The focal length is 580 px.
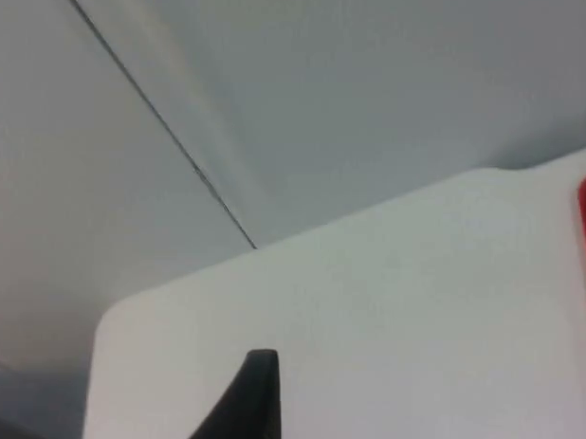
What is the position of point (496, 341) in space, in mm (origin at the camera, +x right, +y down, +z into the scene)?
(179, 108, 512)

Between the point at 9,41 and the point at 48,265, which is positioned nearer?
the point at 9,41

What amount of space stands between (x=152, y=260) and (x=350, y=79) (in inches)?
12.18

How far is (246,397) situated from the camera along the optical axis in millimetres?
94

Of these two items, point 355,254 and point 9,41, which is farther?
point 355,254

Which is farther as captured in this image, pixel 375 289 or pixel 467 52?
pixel 375 289

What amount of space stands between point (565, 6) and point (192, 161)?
14.13 inches

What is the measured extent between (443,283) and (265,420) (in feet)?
1.660

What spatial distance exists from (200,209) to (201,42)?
7.72 inches

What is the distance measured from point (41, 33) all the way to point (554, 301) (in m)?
0.480

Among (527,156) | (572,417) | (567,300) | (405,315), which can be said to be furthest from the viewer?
(527,156)

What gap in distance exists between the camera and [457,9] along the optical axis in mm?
488

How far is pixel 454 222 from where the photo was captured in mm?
611

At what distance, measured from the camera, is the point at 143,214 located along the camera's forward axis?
2.012ft

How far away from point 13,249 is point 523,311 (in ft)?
1.693

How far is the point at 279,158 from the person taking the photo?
0.580m

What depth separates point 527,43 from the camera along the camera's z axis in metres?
0.523

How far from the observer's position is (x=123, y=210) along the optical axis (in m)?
0.605

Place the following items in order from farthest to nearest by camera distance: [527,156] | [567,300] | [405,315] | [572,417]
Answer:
[527,156], [405,315], [567,300], [572,417]

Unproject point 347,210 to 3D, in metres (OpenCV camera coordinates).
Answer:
(0.061, -0.011, 0.649)

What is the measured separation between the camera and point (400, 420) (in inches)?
19.62

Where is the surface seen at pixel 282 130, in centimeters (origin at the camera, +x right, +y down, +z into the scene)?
(-1.0, -8.5, 55.4)

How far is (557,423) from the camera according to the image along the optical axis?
45.2cm
